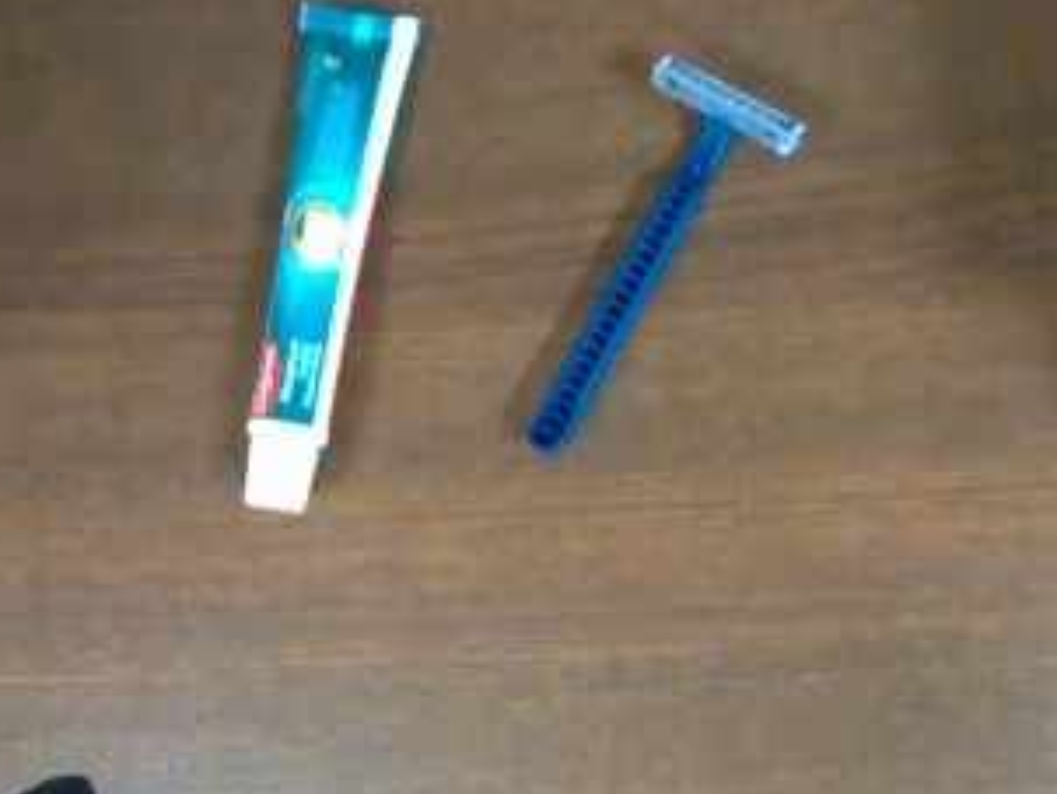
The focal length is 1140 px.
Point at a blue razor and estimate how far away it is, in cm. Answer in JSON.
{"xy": [684, 82], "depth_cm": 31.4}
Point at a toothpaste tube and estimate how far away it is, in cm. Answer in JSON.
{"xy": [358, 43], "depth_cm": 32.6}
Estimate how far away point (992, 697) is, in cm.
31.0
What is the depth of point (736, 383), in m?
0.320
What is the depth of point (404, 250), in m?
0.328
